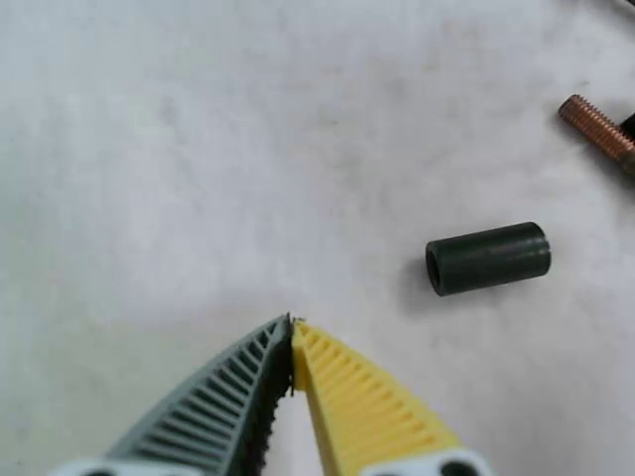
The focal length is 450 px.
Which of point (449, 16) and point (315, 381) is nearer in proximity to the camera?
point (315, 381)

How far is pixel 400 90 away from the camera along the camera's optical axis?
170 millimetres

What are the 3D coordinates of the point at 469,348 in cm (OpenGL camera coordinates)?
(4.9, -3.6, -14.5)

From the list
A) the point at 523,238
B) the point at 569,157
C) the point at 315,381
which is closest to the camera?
the point at 315,381

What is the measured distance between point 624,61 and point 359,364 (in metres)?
0.156

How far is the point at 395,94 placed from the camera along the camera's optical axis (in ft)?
0.555

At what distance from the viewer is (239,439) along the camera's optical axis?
85 millimetres

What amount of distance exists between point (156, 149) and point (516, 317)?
14.0 centimetres

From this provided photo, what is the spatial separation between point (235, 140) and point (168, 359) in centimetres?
8.1

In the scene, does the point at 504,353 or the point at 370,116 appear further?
the point at 370,116

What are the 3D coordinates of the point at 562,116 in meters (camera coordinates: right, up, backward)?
(0.088, 0.044, -0.162)

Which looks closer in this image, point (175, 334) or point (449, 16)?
point (175, 334)

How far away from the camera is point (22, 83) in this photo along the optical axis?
17.8 cm

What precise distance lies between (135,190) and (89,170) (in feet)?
0.066

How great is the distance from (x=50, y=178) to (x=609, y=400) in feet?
0.674

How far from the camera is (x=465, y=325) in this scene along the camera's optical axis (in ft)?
0.480

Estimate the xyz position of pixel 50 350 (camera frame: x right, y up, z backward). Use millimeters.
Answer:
(-90, -38, -150)

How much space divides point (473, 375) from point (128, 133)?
0.491 feet

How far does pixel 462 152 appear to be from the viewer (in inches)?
6.38

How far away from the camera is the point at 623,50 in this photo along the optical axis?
0.557 ft

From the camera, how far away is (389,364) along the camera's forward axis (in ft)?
0.474

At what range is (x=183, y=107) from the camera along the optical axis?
0.172 metres

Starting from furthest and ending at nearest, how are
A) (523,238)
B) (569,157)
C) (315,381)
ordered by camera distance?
(569,157), (523,238), (315,381)
